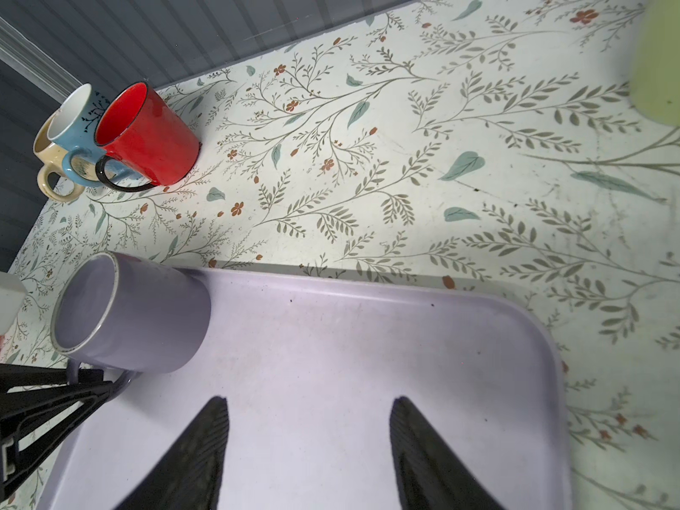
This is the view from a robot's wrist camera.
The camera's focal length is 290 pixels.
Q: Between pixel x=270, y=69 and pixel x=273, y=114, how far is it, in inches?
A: Around 3.4 inches, point to point.
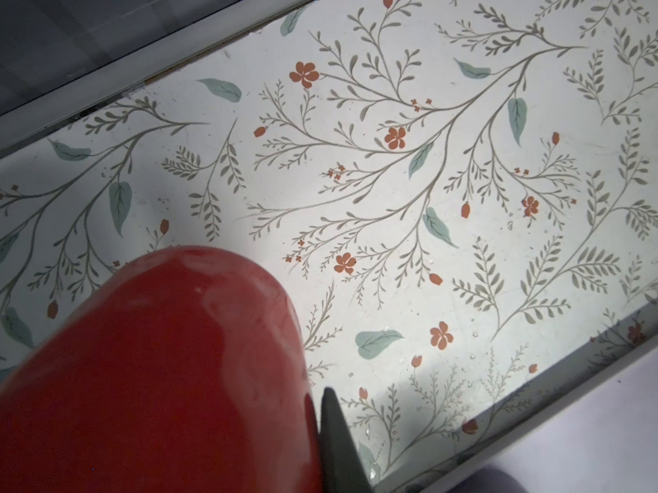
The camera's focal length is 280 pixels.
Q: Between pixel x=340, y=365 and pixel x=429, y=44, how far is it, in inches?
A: Around 8.7 inches, point to point.
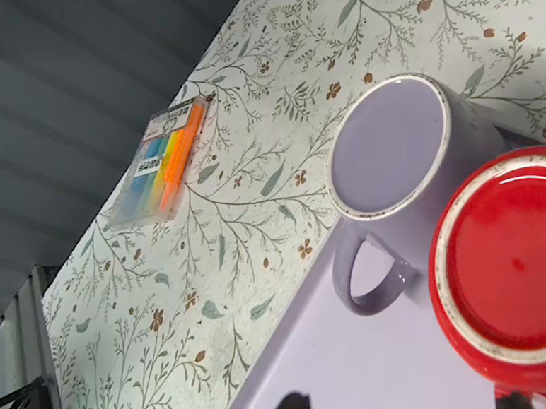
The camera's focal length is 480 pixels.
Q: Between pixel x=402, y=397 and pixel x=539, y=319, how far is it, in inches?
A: Around 5.4 inches, point to point.
